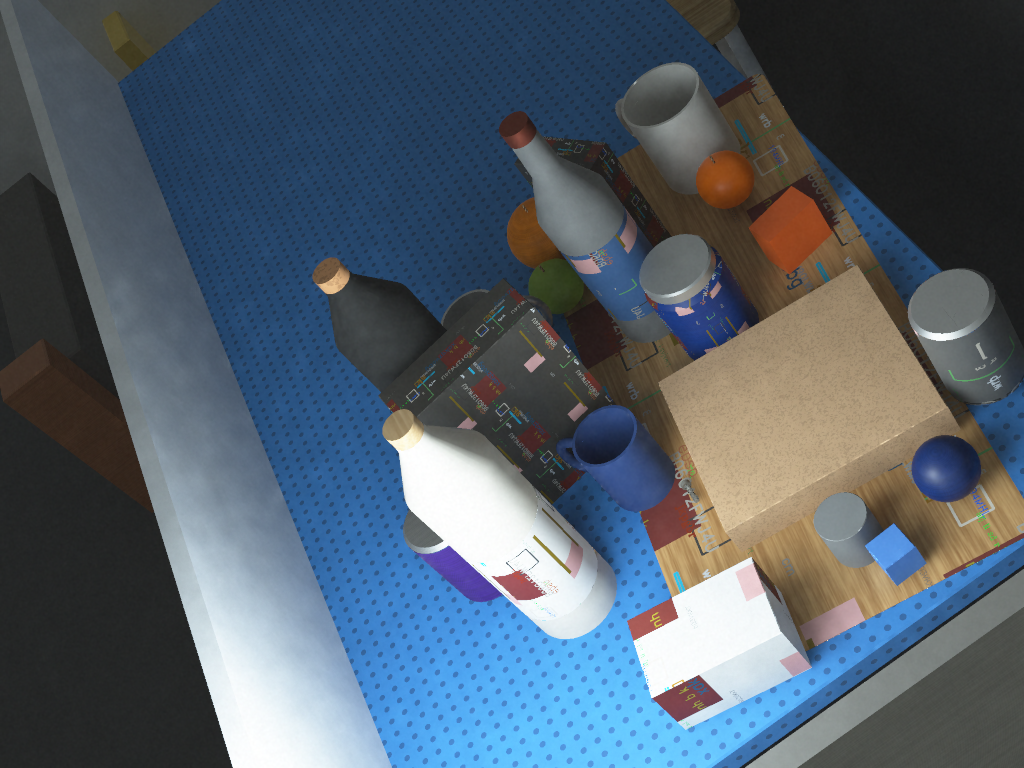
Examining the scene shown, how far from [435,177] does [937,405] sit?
80.1 cm

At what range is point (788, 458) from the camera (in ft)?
4.66

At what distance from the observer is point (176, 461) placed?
1539mm

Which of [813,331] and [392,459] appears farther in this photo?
[392,459]

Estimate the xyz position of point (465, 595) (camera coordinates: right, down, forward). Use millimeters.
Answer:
(-45, 206, 1552)

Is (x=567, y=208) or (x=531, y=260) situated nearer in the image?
(x=567, y=208)

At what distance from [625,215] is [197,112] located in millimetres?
1012

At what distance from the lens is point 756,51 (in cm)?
322.4

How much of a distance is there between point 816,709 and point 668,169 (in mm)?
623

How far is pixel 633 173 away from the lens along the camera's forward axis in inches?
70.43

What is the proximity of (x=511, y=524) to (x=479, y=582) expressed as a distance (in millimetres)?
188

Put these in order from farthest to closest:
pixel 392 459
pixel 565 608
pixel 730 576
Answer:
pixel 392 459 > pixel 565 608 > pixel 730 576

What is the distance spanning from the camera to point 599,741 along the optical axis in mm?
1403

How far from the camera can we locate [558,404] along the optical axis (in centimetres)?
151.4

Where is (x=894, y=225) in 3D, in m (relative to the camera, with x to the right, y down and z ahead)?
(0.374, -0.155, 1.559)

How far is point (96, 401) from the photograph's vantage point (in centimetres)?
314.4

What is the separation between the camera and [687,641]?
1330 millimetres
